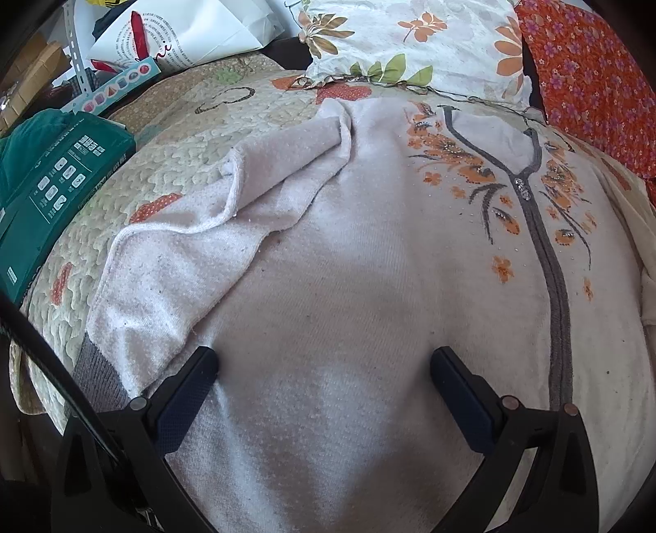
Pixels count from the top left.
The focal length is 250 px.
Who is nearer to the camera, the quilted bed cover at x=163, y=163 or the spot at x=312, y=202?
the spot at x=312, y=202

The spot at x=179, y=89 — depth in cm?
about 34.7 cm

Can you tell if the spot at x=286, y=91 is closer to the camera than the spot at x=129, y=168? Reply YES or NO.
NO

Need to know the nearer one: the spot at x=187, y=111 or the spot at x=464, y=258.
the spot at x=464, y=258

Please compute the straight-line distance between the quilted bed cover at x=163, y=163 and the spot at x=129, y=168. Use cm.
about 6.7 cm

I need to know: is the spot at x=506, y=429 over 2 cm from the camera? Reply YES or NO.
YES

